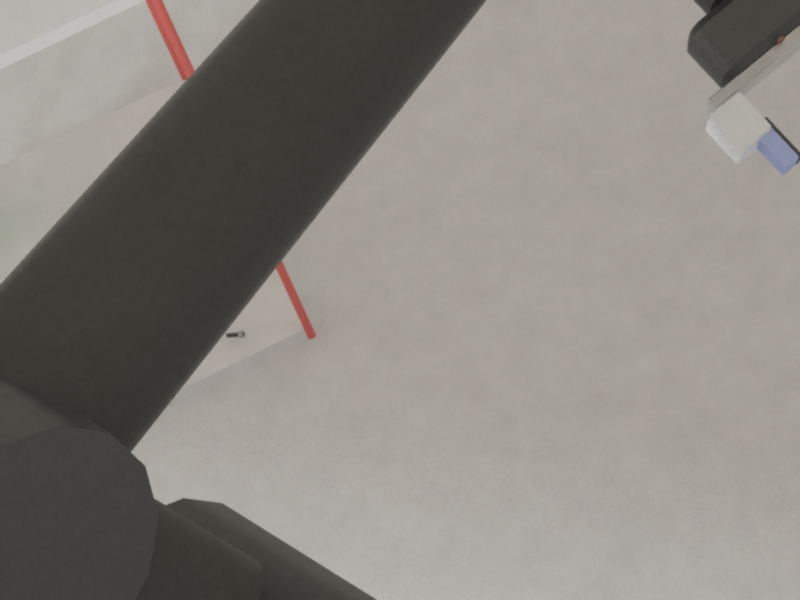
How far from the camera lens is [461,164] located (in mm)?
2955

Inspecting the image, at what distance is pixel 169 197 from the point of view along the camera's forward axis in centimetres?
81.4

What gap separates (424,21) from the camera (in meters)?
0.927

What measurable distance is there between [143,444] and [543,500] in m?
0.552

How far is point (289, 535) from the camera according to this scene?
8.360ft

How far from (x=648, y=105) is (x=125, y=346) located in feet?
7.247

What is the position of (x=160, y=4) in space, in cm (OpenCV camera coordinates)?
(-26.5, -32.7, 245.4)

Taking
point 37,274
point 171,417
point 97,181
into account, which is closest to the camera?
point 37,274

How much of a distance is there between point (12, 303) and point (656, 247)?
1.994 meters

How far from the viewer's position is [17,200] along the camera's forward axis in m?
2.699

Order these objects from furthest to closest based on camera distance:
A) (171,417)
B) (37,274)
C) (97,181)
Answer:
(171,417), (97,181), (37,274)

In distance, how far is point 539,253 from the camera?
2775 millimetres

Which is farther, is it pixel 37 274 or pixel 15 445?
pixel 37 274

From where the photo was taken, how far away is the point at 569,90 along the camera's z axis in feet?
9.847

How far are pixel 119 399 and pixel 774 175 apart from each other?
2064 millimetres

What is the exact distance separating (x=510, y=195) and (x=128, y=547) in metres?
2.157

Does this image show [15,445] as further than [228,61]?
No

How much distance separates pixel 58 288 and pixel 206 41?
2.628m

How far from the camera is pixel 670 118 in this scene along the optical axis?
9.484 feet

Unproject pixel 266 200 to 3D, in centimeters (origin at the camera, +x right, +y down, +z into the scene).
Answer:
(-5.1, -3.8, 83.9)

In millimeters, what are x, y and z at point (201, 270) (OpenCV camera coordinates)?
(-72, -11, 808)

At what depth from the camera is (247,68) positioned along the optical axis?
0.867 metres

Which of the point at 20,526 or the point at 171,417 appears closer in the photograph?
the point at 20,526
